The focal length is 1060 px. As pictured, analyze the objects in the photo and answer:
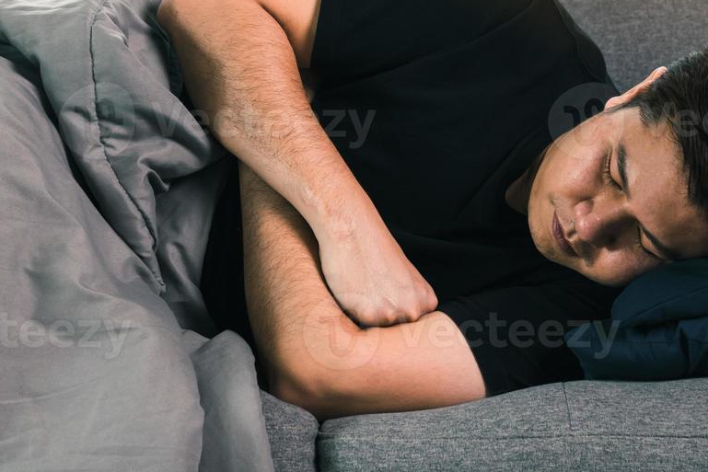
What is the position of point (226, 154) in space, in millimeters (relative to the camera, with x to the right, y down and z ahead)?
(-171, -111, 1438)

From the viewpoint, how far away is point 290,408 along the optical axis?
1177mm

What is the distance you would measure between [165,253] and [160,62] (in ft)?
0.81

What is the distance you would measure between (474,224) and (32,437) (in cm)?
67

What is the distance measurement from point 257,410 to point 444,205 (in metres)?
0.45

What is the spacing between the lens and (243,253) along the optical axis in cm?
141

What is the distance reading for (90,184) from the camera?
1.23 meters

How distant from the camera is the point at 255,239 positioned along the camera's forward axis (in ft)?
4.51

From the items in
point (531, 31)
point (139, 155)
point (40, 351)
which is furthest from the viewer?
point (531, 31)

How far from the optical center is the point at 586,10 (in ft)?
5.67

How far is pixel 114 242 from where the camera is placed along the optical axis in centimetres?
121

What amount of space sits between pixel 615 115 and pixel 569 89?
0.14 m

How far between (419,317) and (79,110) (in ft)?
1.55

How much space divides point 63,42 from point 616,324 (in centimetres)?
72

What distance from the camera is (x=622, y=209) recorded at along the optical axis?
131 centimetres

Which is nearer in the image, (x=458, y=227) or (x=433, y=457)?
(x=433, y=457)

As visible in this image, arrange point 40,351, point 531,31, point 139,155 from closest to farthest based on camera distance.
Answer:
point 40,351
point 139,155
point 531,31

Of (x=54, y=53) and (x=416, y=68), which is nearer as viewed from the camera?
(x=54, y=53)

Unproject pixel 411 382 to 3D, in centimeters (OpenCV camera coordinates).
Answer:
(7, 17, 123)

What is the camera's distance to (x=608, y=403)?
117 centimetres

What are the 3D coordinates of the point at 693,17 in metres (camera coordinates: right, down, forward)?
(0.56, -0.36, 1.70)

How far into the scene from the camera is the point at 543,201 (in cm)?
139

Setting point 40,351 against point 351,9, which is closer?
point 40,351
